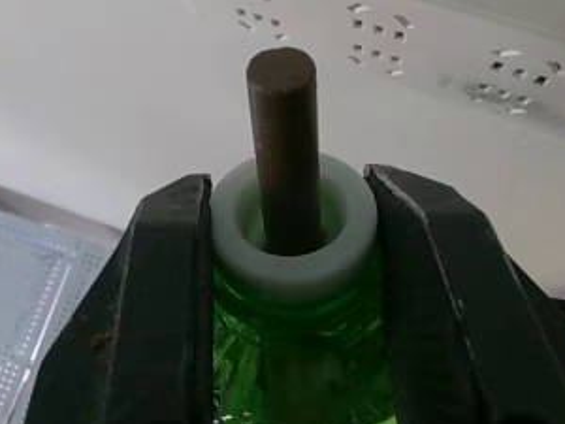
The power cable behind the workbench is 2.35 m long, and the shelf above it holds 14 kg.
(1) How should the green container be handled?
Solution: Keep it upright and grip gently.
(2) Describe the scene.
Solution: Two dark gripper jaws are on either side of a translucent green container with a white ring and a dark rod at its top. Behind it is a pale surface with clusters of small holes. A light panel dotted with small holes is visible at the left edge.
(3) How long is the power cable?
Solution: The power cable is 2.35 m long.
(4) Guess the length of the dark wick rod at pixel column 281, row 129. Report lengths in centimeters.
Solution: Best guess, 2.5 centimeters.
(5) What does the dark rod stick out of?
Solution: The dark rod sticks out of the white ring on top of the green container.
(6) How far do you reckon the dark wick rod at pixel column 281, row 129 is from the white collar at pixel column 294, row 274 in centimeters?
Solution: Around 1.7 centimeters.
